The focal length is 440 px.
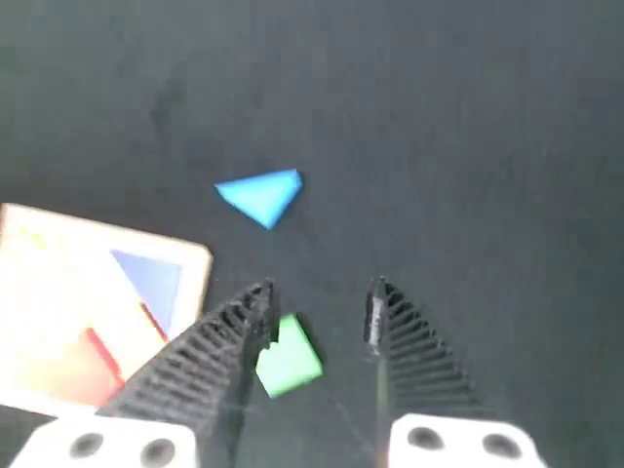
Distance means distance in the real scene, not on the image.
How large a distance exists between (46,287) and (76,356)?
4.5cm

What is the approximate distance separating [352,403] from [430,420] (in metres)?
0.208

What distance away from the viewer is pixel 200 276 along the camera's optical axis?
259mm

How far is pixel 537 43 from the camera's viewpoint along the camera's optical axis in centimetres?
25.4

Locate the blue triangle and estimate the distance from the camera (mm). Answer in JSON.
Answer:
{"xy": [261, 193], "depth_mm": 252}

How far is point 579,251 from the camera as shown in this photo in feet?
0.862

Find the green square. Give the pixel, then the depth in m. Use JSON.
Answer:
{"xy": [290, 362], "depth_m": 0.261}

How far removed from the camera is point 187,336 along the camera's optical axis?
0.328 feet

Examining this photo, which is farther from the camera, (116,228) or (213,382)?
(116,228)

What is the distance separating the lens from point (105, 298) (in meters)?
0.263

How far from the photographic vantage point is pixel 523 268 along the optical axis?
0.864 ft

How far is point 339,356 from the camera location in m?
0.269

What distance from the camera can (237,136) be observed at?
0.256m

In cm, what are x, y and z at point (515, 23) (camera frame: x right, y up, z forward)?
(11.0, 12.1, 25.3)

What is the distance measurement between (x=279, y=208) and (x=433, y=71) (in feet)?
0.390

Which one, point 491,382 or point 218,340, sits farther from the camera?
point 491,382

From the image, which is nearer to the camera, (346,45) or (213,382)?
(213,382)

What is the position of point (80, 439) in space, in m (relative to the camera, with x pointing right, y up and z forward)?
(-0.040, -0.034, 0.073)

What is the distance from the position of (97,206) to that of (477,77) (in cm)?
23.4
